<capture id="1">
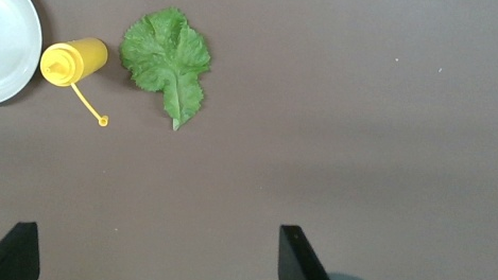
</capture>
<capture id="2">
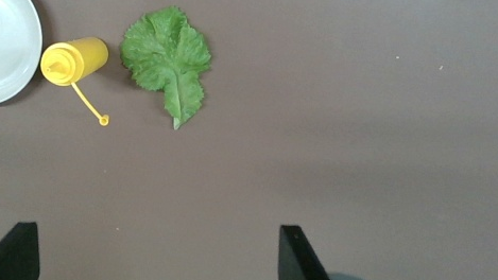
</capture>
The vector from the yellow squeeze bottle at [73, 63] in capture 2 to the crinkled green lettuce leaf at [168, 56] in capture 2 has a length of 16 cm.
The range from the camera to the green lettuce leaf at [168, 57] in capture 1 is 57 cm.
